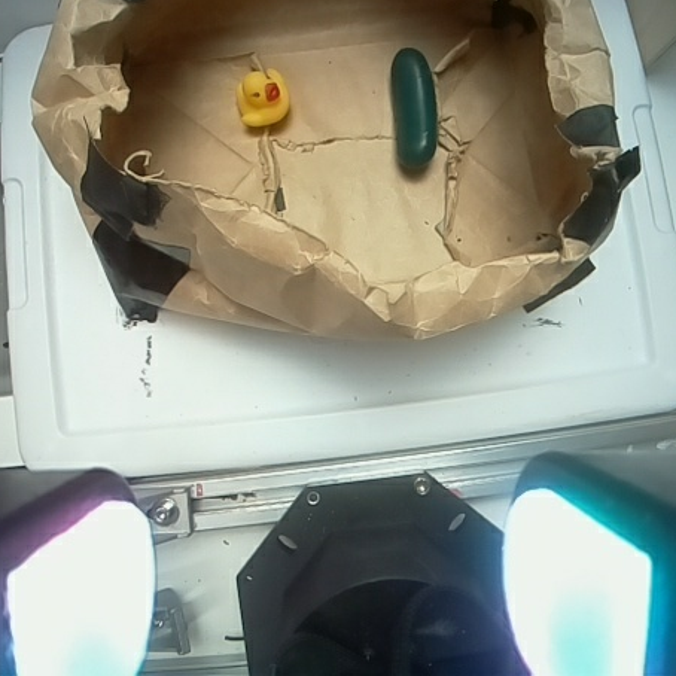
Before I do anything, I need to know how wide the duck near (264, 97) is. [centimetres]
3.2 cm
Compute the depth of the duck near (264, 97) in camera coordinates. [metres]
0.289 m
